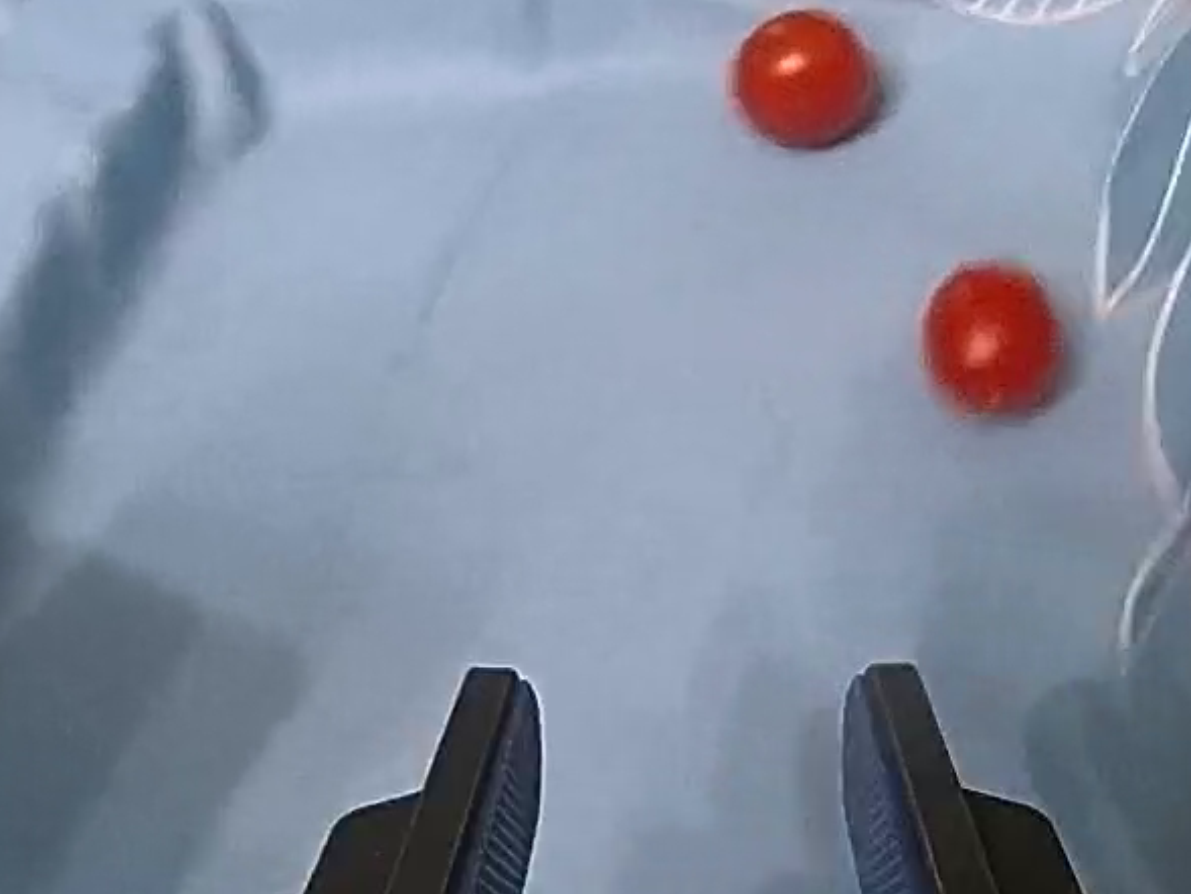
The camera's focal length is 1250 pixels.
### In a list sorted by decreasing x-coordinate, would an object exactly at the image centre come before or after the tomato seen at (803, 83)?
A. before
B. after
B

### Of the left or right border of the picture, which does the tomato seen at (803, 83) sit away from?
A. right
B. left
B

